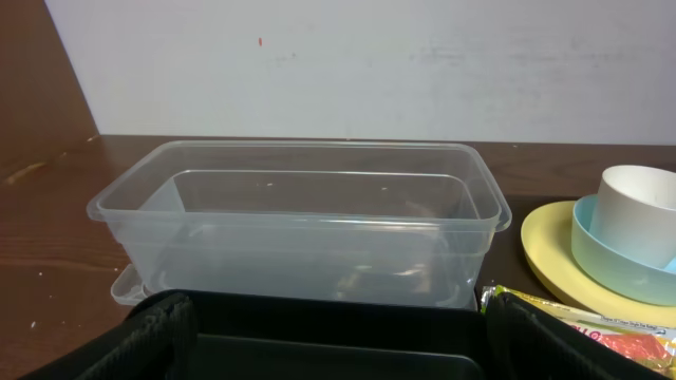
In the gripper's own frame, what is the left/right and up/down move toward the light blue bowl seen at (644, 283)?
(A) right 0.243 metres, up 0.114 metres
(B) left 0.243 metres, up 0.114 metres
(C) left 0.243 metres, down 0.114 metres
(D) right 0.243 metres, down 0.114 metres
(D) right 0.243 metres, down 0.114 metres
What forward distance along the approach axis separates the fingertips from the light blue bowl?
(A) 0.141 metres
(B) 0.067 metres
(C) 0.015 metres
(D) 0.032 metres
(A) 0.141 metres
